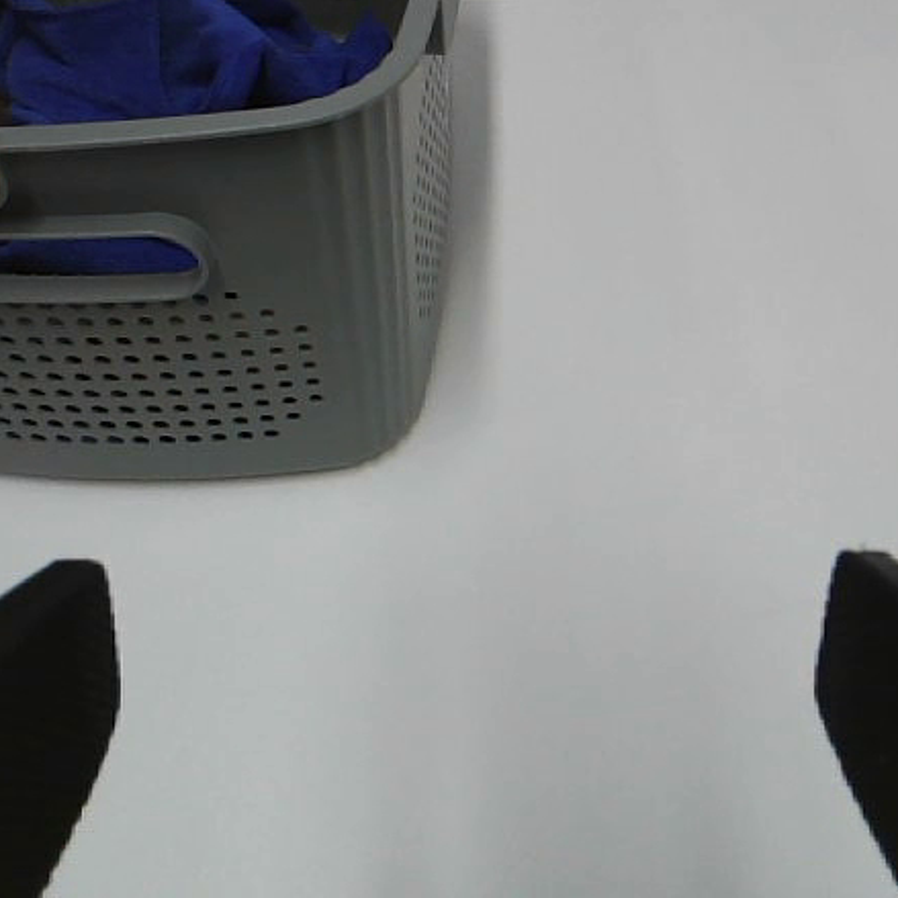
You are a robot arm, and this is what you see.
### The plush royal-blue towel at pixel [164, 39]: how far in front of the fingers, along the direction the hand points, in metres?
Approximately 0.363 m

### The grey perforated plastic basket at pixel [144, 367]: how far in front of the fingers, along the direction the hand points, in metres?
Approximately 0.239 m

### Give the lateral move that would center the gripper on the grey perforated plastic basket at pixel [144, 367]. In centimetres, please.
11.2 cm to the left

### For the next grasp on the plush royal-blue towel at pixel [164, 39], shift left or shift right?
Left

